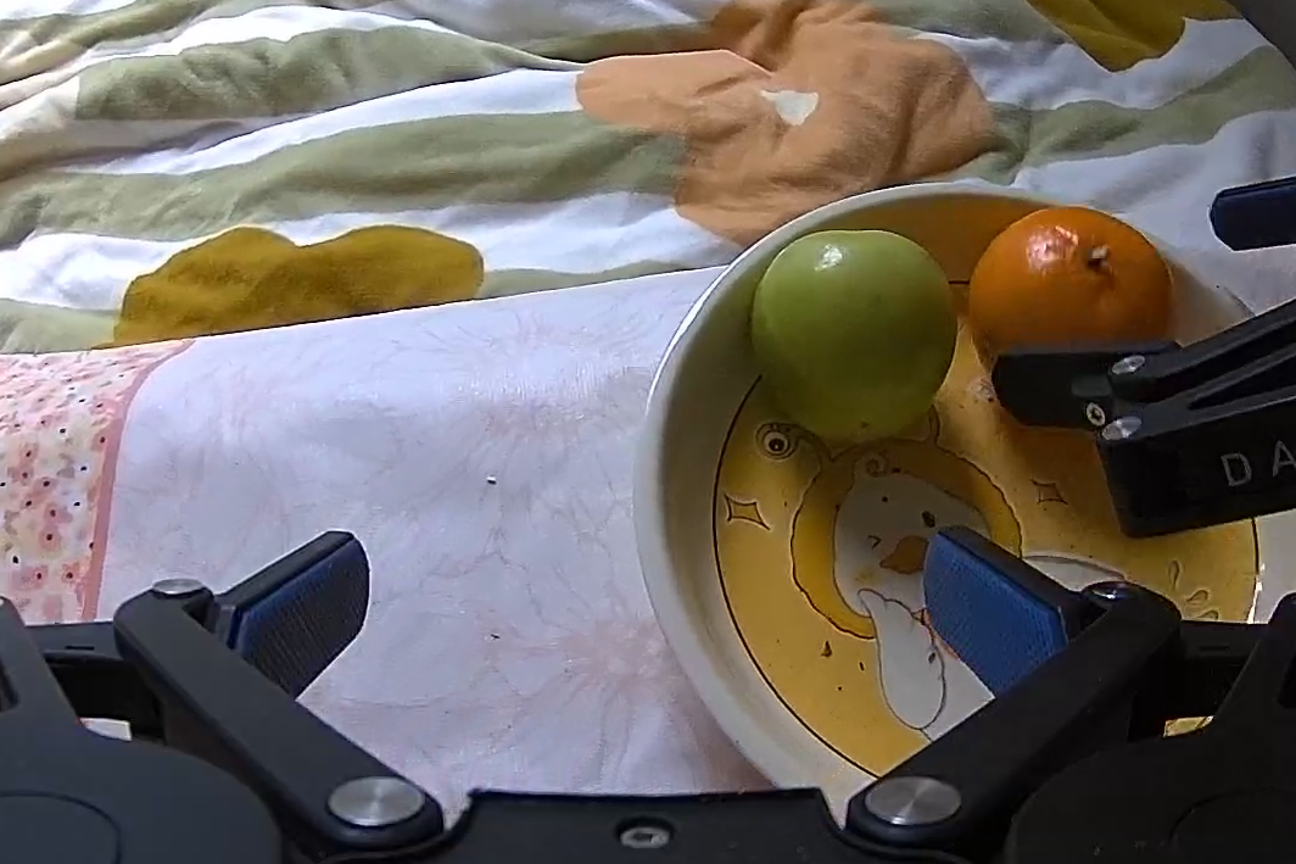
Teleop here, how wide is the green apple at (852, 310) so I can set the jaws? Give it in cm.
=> 5.4 centimeters
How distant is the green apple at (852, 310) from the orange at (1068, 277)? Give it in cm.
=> 6.1 centimeters
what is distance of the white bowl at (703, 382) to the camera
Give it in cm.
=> 23.8 centimeters
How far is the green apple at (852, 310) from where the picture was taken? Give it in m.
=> 0.222 meters
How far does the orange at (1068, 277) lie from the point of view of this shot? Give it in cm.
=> 22.2 centimeters
